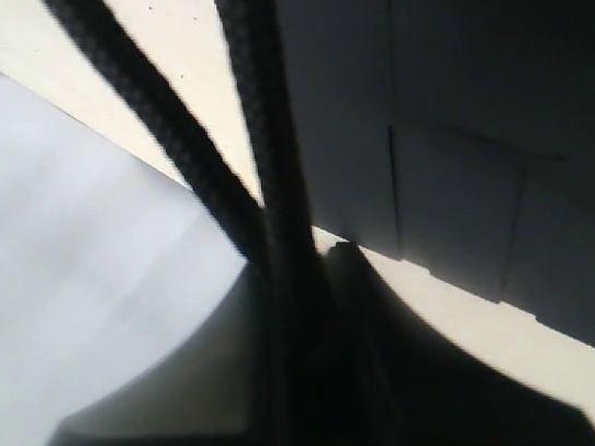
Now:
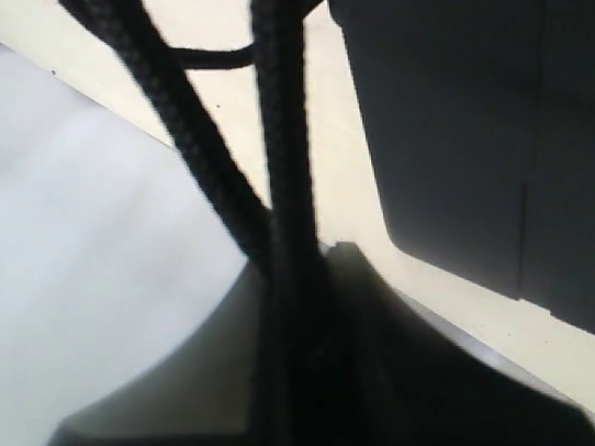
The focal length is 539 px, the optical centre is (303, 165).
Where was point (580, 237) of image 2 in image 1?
[447, 185]
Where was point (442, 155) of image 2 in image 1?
[312, 99]
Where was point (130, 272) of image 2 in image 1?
[26, 251]
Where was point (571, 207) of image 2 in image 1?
[435, 150]
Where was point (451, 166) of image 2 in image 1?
[322, 112]
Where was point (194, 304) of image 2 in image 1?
[97, 285]
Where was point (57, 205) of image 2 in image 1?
out of view
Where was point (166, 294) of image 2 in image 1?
[66, 275]
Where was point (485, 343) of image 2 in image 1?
hidden
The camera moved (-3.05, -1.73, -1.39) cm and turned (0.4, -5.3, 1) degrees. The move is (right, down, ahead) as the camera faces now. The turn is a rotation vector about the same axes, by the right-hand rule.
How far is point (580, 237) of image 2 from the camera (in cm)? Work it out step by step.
In image 1: (447, 185)
Lens distortion: small
Corrected for the turn = (447, 185) rotated by (-0.4, 5.3, -1) degrees = (502, 186)
Parallax in x = 502 - 580 = -78 px
Pixels from centre = 502 - 303 = 199 px
Depth = (focal length * move right - pixels from centre * move ahead) / parallax = (539 * (-3.05) - 199 * (-1.39)) / (-78) = (-1643.95 - (-276.61)) / (-78) = -1367.34 / (-78) = 17.5 cm
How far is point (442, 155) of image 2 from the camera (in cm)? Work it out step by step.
In image 1: (312, 99)
Lens distortion: small
Corrected for the turn = (312, 99) rotated by (-0.4, 5.3, -1) degrees = (361, 102)
Parallax in x = 361 - 442 = -81 px
Pixels from centre = 361 - 303 = 58 px
Depth = (focal length * move right - pixels from centre * move ahead) / parallax = (539 * (-3.05) - 58 * (-1.39)) / (-81) = (-1643.95 - (-80.62)) / (-81) = -1563.33 / (-81) = 19.3 cm
